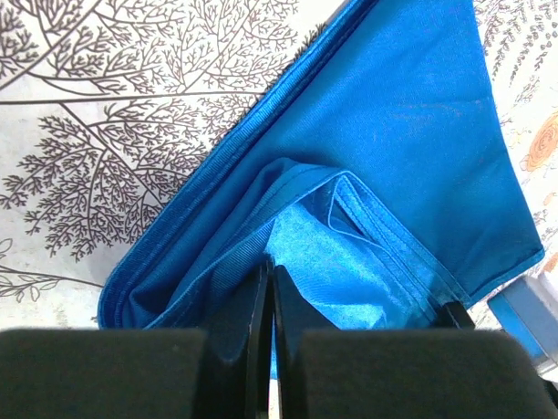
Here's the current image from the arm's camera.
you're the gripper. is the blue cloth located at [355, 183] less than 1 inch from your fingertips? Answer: No
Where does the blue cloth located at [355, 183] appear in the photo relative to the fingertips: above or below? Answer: Above
